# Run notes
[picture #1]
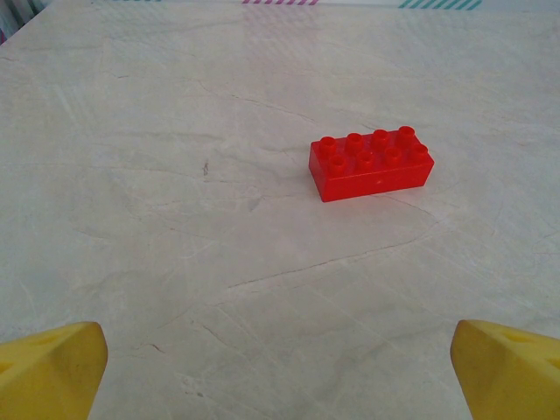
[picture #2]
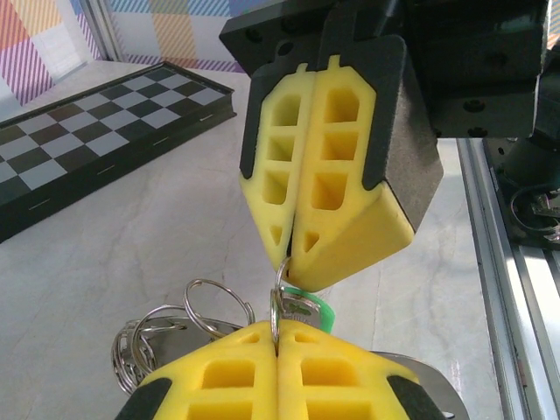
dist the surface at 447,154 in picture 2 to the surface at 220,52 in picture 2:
512 millimeters
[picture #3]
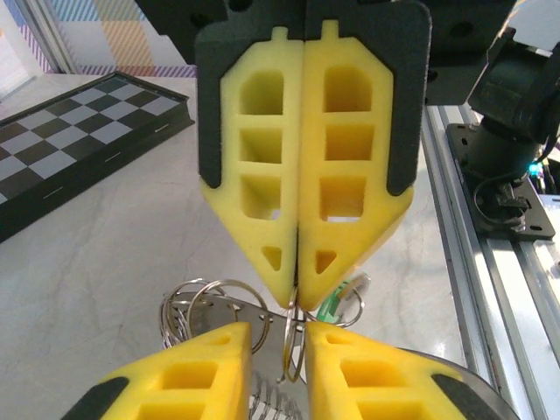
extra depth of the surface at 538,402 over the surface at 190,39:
129 millimeters
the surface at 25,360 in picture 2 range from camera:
277 millimeters
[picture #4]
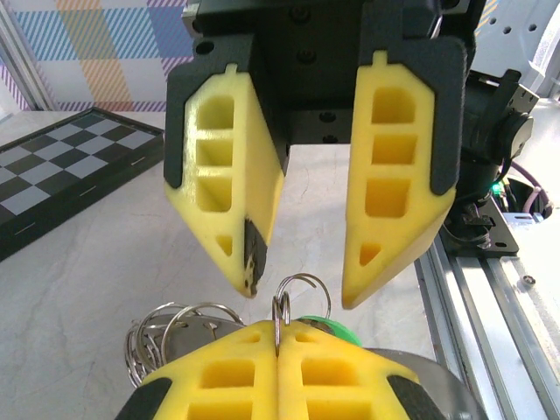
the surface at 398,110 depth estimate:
91 millimeters
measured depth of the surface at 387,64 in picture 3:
71 millimeters
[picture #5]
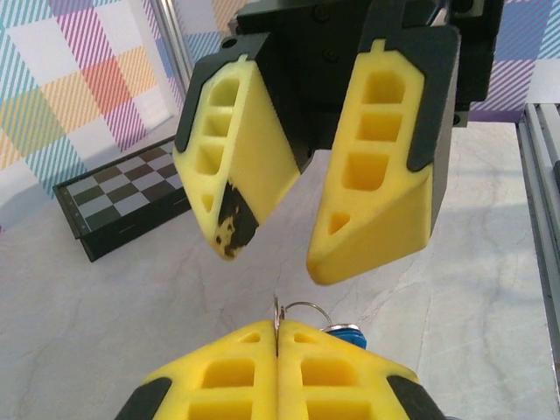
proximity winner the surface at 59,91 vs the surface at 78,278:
the surface at 78,278
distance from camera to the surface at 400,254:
96 millimeters
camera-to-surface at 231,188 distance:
107 millimeters
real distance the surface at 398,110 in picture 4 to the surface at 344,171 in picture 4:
390 millimeters
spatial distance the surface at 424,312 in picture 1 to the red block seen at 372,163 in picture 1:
81 millimeters
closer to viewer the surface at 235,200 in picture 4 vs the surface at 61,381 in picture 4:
the surface at 235,200 in picture 4
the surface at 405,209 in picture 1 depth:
193 millimeters
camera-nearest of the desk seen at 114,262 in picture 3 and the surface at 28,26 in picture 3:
the desk seen at 114,262 in picture 3
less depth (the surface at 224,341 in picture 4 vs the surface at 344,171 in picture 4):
the surface at 224,341 in picture 4
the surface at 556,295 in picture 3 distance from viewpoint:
291 millimeters
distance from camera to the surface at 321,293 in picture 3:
82 millimeters
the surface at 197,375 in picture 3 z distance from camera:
73 millimeters
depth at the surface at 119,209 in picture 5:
458 millimeters
